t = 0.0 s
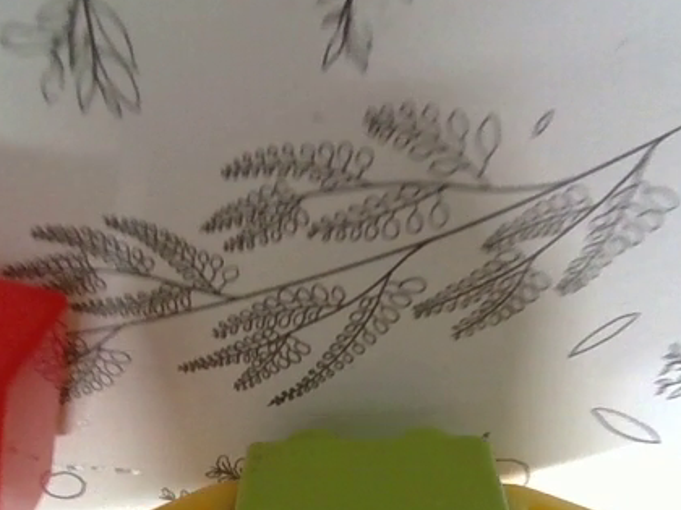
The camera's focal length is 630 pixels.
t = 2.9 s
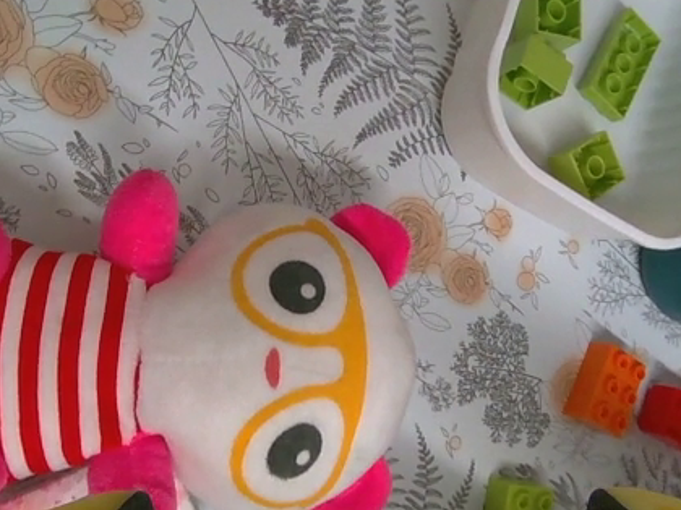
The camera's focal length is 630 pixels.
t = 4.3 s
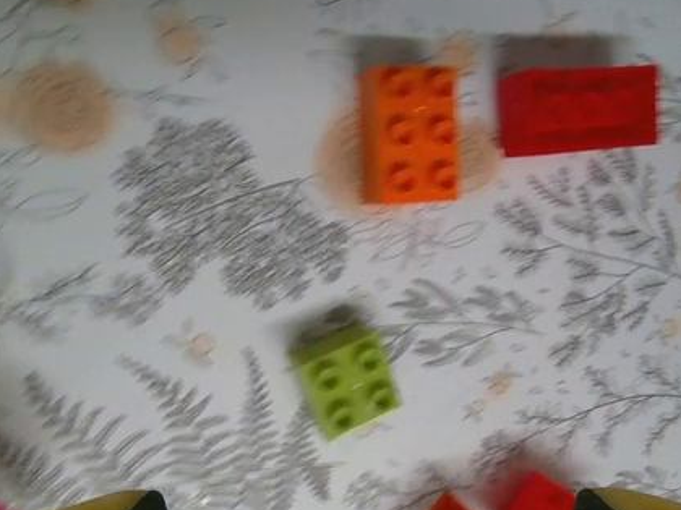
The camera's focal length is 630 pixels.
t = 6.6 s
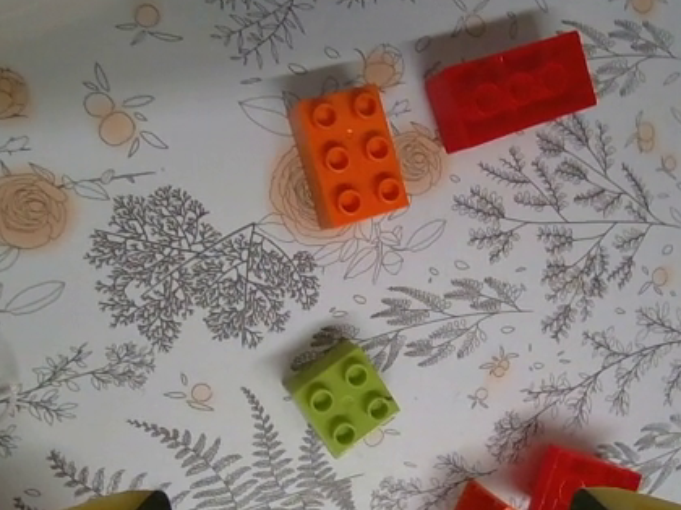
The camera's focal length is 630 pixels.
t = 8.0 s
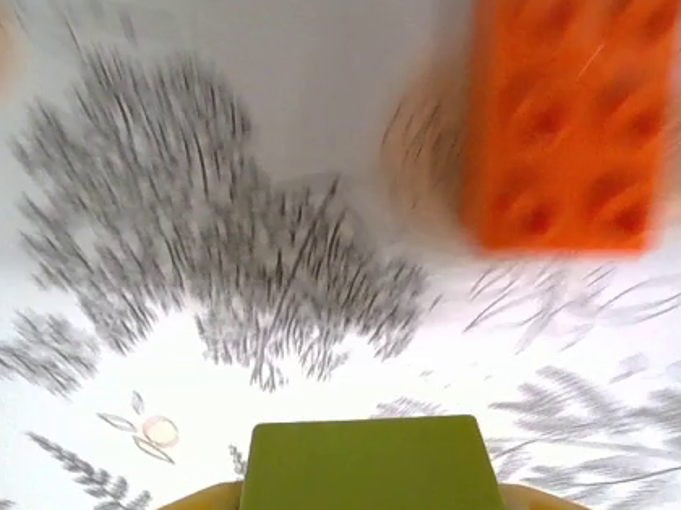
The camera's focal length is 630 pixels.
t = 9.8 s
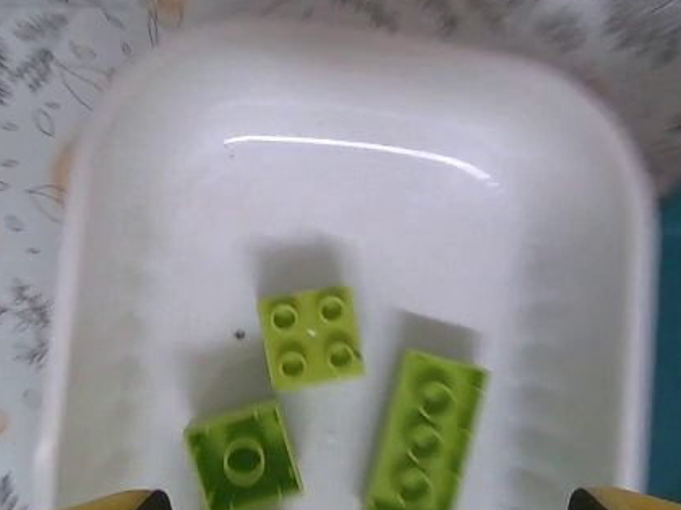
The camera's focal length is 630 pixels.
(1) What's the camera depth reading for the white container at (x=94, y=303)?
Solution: 172mm.
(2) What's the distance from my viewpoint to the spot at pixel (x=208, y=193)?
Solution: 227mm.
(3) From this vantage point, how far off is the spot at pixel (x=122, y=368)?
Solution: 213mm.
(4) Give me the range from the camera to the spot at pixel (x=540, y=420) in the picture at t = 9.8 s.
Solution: 222mm.
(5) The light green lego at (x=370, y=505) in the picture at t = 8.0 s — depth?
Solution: 76mm.
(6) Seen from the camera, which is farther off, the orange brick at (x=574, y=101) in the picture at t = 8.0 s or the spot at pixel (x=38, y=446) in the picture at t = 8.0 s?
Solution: The spot at pixel (x=38, y=446) in the picture at t = 8.0 s.
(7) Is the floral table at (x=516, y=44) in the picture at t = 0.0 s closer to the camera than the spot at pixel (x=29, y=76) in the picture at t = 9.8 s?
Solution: Yes.
